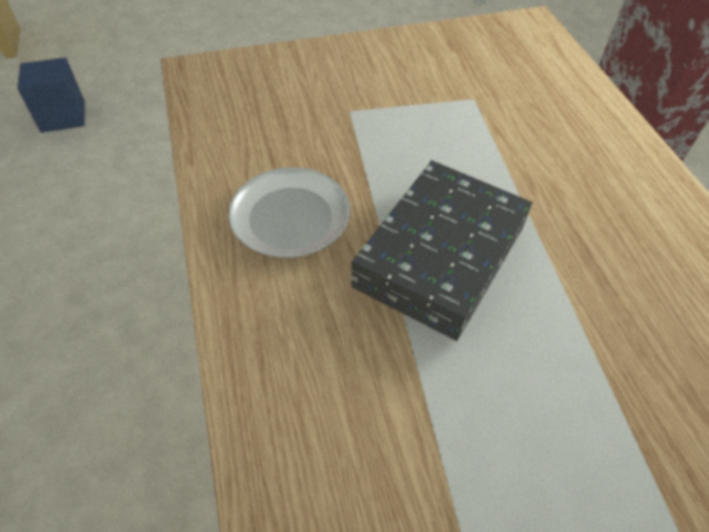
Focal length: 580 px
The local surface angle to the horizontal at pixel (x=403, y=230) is 0°.
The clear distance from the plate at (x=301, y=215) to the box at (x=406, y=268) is 0.049 meters.
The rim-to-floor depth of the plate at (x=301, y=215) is 0.015 meters.
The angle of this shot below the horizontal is 53°.
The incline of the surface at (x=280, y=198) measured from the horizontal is 0°.
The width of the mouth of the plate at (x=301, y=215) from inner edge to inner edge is 0.157 meters.
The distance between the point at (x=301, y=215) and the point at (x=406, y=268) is 0.188 meters.
